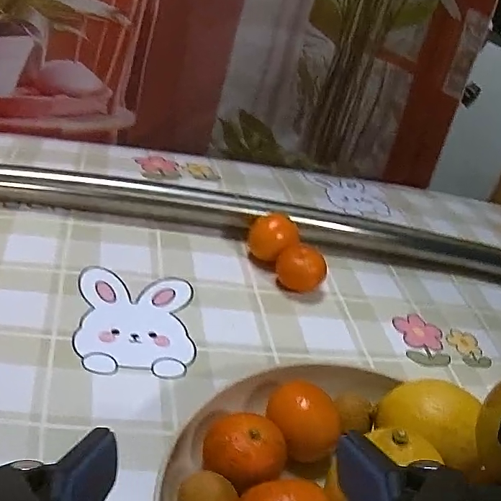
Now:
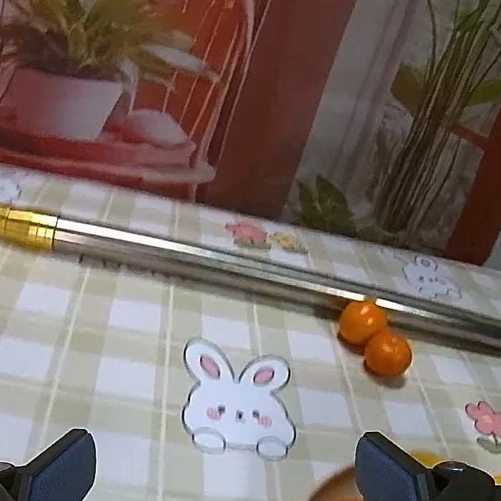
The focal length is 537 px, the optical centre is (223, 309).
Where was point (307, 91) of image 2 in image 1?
[221, 25]
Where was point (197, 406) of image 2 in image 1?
[89, 330]
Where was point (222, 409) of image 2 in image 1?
[116, 332]
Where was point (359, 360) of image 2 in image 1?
[271, 277]
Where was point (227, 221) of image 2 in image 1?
[137, 156]
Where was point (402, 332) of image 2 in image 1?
[320, 248]
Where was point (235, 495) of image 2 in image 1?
[125, 417]
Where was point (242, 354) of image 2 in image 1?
[142, 278]
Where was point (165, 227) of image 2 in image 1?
[71, 165]
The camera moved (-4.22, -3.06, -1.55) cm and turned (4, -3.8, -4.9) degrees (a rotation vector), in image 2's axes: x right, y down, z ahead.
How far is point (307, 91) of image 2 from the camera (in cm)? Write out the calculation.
Match in image 1: (221, 25)
Lens distortion: too large to triangulate
Estimated depth ≈ 66.9 cm
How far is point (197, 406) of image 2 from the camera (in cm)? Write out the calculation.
Match in image 1: (89, 330)
Lens distortion: small
Without the rotation = (89, 330) rotated by (-4, 3.8, 4.9) degrees = (123, 357)
Parallax in x = 123 - 197 = -74 px
Pixels from centre = 123 - 223 = -100 px
Depth = (focal length · move right - pixels from centre · move ahead) / parallax = (537 · (-4.22) - (-100) · (-1.55)) / (-74) = (-2266.14 - 155) / (-74) = -2421.14 / (-74) = 32.7 cm
